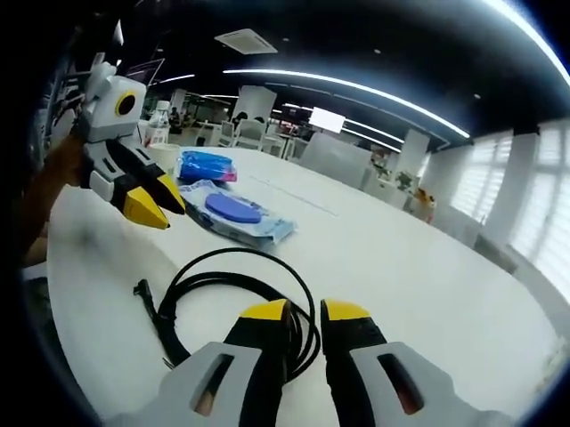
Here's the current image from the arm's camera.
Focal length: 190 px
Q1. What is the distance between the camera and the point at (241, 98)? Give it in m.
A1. ~4.370 m

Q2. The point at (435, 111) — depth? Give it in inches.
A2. ~108.4 in

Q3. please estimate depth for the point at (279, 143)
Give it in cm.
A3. ~366.1 cm

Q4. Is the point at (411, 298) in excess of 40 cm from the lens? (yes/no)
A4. No

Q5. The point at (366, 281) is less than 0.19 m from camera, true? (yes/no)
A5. No

